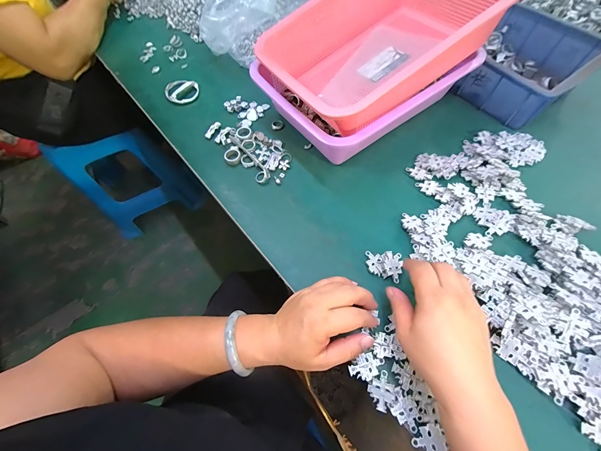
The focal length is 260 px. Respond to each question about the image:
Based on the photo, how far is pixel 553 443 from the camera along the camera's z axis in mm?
248

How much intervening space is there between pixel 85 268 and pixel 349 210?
1.270 m

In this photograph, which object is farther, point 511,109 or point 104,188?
point 104,188

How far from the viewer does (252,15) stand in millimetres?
483

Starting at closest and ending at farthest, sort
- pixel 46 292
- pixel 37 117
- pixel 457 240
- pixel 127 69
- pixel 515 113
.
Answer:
1. pixel 457 240
2. pixel 515 113
3. pixel 127 69
4. pixel 37 117
5. pixel 46 292

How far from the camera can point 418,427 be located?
0.251 meters

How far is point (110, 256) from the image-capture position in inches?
43.90

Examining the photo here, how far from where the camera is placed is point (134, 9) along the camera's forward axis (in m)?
0.650

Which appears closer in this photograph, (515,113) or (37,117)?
(515,113)

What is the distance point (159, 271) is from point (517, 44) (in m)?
1.265

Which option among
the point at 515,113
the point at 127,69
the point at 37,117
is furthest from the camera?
the point at 37,117

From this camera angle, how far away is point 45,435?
16.3 centimetres

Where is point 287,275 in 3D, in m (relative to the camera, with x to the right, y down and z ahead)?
(-0.016, 0.064, 0.334)

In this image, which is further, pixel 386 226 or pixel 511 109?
pixel 511 109

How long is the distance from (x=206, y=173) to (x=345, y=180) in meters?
0.214

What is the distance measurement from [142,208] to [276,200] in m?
0.941

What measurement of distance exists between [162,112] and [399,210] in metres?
0.444

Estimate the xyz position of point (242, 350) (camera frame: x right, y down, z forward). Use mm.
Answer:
(-59, 128, 270)

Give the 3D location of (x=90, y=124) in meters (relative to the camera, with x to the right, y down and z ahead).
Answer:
(-0.570, -0.273, 0.714)

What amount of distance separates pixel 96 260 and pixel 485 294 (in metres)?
1.400

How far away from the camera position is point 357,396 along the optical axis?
724mm

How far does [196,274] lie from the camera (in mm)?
1121

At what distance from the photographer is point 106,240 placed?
1177mm
